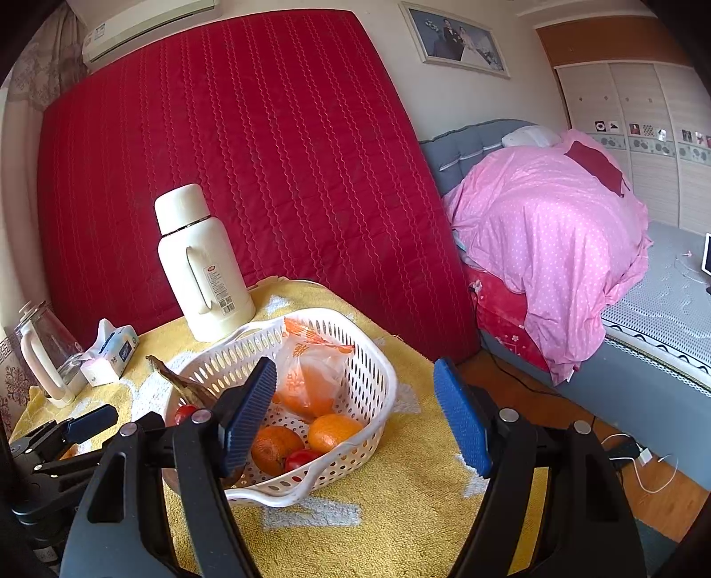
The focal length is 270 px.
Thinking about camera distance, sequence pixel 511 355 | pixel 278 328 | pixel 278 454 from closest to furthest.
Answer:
pixel 278 454
pixel 278 328
pixel 511 355

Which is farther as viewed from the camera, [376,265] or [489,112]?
[489,112]

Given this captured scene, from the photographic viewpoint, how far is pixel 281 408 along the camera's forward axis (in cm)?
23.3

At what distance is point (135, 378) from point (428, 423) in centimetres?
43.6

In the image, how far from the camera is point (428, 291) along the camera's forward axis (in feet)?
3.548

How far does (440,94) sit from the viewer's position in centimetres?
138.7

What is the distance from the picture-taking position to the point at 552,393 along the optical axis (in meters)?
0.816

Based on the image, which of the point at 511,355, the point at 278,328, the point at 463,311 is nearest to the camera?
the point at 278,328

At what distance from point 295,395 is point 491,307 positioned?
1.063 meters

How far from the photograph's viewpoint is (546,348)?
30.62 inches

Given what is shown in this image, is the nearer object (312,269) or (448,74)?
(312,269)

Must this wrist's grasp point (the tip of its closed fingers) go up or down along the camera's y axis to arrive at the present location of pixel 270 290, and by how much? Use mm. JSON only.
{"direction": "up", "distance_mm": 38}

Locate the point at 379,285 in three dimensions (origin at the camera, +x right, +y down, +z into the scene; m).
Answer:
(0.100, -0.023, 1.020)

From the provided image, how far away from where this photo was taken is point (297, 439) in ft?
0.562

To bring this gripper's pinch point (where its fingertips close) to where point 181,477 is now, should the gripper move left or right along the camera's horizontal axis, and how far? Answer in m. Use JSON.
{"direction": "left", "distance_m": 0.044}

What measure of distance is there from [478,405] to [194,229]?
404 millimetres

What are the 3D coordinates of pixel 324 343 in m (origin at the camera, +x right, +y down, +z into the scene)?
(-0.023, 0.043, 0.223)

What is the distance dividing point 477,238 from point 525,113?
183.3 centimetres

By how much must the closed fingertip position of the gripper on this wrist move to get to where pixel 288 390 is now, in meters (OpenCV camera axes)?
(-0.051, 0.040, 0.071)

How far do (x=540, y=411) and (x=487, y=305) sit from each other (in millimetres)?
505

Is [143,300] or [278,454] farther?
[143,300]

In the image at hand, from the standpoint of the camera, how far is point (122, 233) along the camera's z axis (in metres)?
0.715

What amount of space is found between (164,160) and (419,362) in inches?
41.44

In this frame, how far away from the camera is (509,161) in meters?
1.086

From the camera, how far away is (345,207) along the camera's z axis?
3.179ft

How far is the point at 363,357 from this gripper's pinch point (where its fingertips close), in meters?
0.069

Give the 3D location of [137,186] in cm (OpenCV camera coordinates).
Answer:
(-78.6, -38.4, 71.5)
